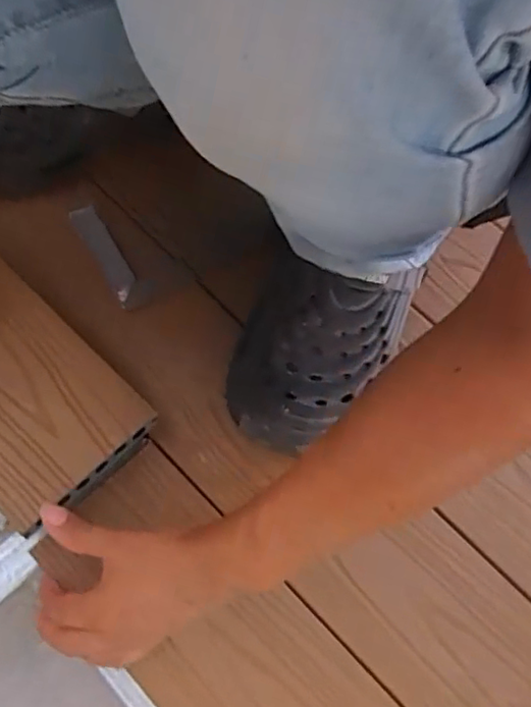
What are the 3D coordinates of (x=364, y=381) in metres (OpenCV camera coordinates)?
(0.080, 0.026, 0.521)

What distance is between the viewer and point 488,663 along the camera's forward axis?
498 millimetres

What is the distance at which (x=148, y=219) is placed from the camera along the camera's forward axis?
58.7cm

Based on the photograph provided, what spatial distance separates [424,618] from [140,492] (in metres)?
0.260

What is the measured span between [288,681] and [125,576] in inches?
6.65

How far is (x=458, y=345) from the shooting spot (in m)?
0.317

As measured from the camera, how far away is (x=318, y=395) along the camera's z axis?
1.661 feet

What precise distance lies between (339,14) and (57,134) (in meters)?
0.474

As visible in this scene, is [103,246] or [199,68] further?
[103,246]

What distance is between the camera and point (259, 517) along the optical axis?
367 millimetres

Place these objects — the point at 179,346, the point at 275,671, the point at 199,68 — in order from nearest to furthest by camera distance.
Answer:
the point at 199,68 < the point at 275,671 < the point at 179,346

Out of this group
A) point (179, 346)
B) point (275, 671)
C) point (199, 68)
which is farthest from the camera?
point (179, 346)

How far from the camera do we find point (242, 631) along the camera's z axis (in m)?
0.466

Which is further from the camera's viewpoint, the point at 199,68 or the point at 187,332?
the point at 187,332

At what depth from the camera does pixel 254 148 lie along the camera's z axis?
0.192m

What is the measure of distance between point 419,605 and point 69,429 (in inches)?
12.80

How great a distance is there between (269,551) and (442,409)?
5.36 inches

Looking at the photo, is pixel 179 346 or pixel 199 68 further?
pixel 179 346

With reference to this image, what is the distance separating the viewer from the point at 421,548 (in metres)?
0.526

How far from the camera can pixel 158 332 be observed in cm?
56.4

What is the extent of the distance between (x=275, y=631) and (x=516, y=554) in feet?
0.734

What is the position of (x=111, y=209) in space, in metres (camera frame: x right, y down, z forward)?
(-0.155, -0.141, 0.583)

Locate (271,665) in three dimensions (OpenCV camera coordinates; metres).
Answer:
(0.003, 0.250, 0.462)
